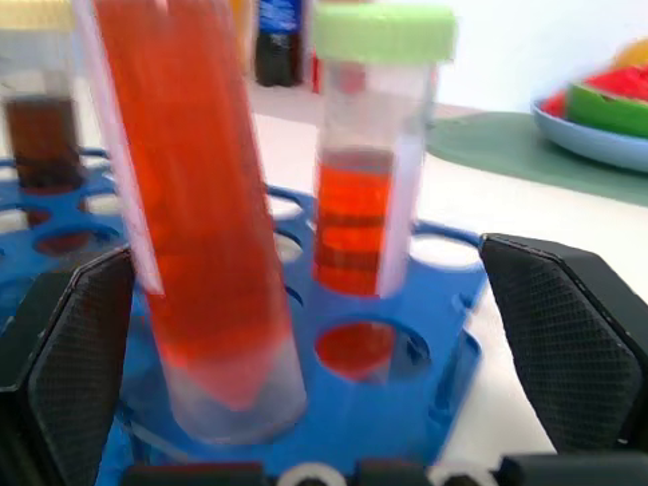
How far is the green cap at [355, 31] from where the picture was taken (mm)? around 120 mm
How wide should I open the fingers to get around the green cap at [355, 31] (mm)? around 13 mm
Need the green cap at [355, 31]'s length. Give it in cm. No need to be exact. around 3 cm
